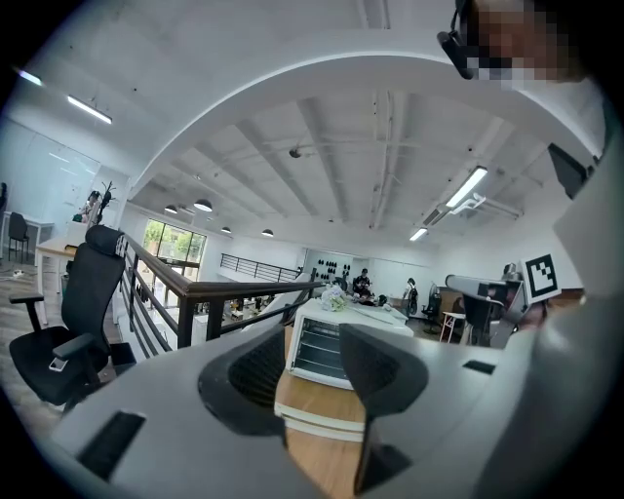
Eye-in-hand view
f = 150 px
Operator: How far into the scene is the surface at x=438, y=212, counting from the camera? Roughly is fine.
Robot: 98 inches.
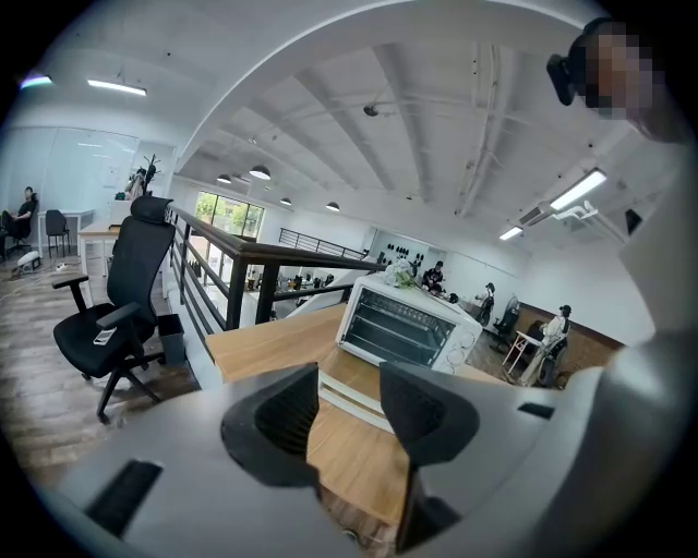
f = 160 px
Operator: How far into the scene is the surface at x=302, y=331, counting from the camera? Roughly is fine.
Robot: 24 inches.
